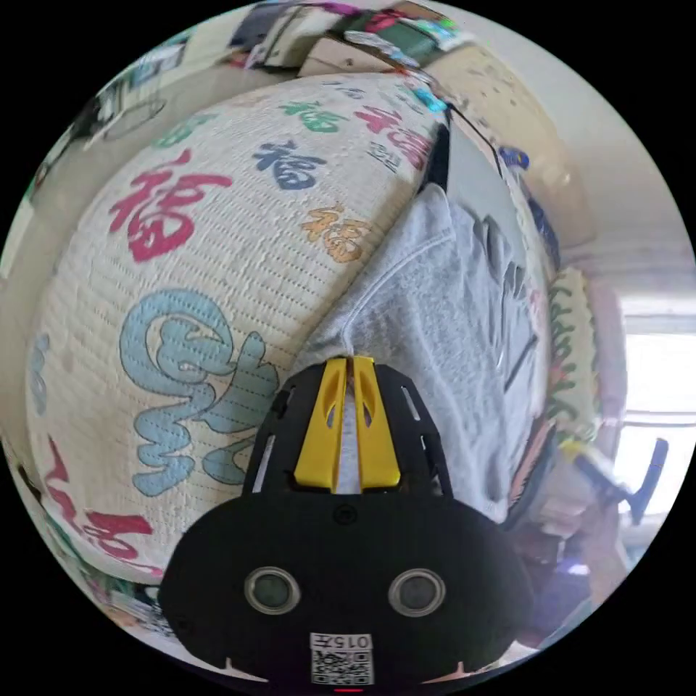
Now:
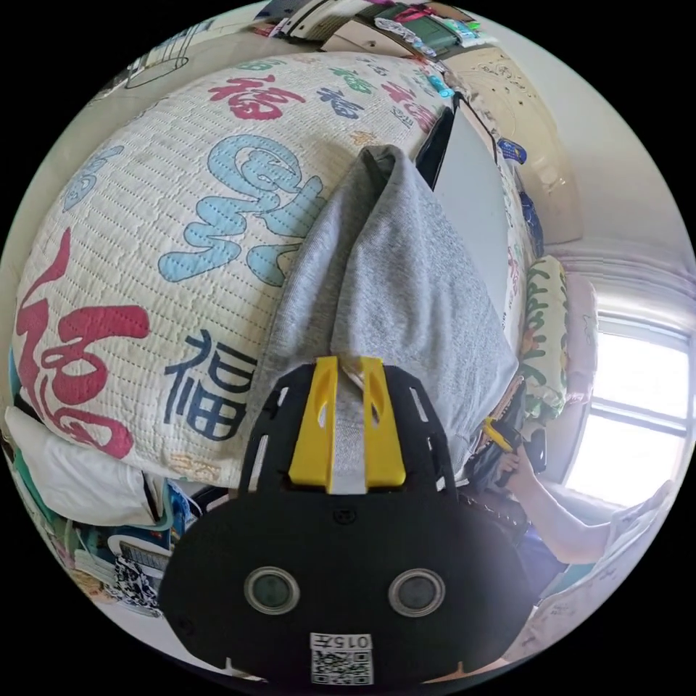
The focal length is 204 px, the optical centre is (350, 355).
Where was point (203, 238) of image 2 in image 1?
[157, 458]
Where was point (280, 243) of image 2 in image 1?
[230, 442]
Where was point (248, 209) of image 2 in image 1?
[184, 415]
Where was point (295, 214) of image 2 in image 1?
[238, 401]
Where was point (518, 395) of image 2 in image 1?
[546, 443]
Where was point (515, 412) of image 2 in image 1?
[542, 461]
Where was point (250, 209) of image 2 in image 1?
[186, 414]
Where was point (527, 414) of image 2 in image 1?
[558, 447]
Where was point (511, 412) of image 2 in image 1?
[538, 462]
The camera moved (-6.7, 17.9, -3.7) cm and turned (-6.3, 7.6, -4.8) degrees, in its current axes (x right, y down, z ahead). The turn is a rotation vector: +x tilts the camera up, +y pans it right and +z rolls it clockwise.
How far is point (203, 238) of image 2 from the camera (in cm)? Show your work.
Same point in image 1: (157, 458)
Lens distortion: too large to triangulate
Depth by eye ≈ 14.4 cm
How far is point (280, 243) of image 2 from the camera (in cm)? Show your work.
Same point in image 1: (230, 442)
Lens distortion: too large to triangulate
Depth by eye ≈ 19.7 cm
